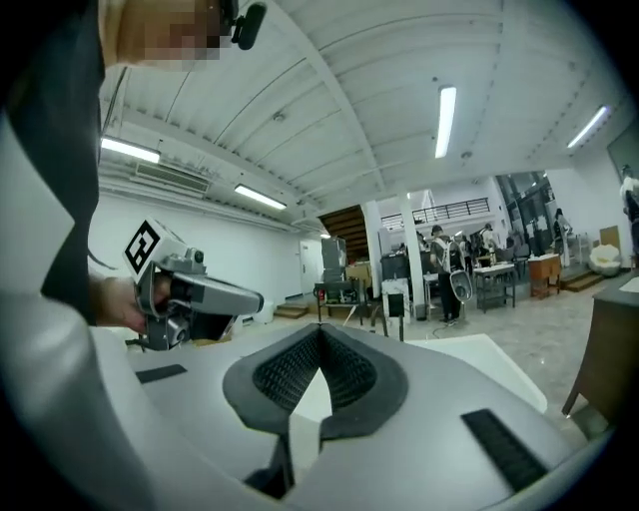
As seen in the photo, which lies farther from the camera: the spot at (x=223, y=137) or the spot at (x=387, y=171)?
spot at (x=387, y=171)
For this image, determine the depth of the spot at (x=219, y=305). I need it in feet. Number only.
0.4
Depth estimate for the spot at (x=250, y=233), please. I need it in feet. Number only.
12.9
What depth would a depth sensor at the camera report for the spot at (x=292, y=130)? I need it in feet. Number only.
5.6
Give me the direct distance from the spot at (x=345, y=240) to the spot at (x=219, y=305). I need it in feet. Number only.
16.3
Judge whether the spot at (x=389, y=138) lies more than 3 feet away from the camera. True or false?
True
